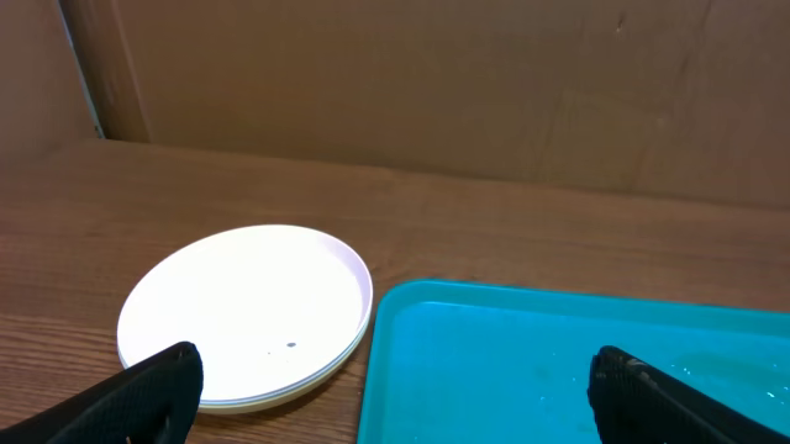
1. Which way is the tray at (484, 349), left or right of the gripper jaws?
Right.
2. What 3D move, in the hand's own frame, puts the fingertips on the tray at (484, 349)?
Right: 69 mm; down: 157 mm; forward: 169 mm.
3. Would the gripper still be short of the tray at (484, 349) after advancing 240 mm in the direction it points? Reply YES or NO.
NO.
